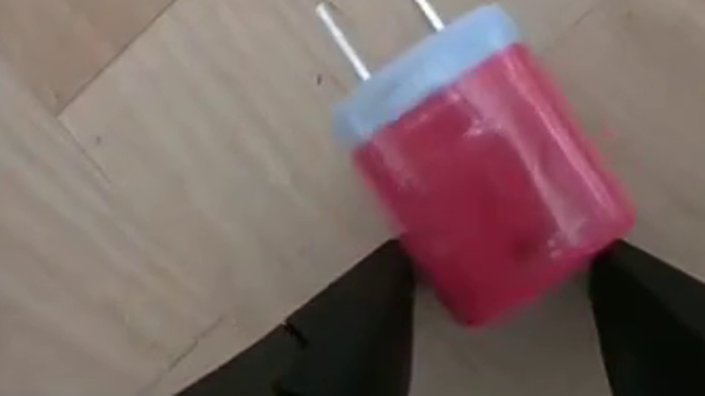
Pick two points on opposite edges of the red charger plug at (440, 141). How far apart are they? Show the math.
Physical span ~ 2.7 cm
Opposite edges: (371, 186), (545, 75)
Span in pixels = sqrt((545 - 371)**2 + (186 - 75)**2) = 206 px
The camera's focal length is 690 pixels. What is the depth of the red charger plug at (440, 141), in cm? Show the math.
Distance from the camera = focal length * physical span / span in pixels = 690 * 2.7 / 206 = 9.0 cm
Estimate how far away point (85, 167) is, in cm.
12.0
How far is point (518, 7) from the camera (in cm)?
11.7
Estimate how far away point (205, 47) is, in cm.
12.1
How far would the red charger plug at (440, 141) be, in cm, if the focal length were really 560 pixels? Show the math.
Distance from the camera = focal length * physical span / span in pixels = 560 * 2.7 / 206 = 7.3 cm
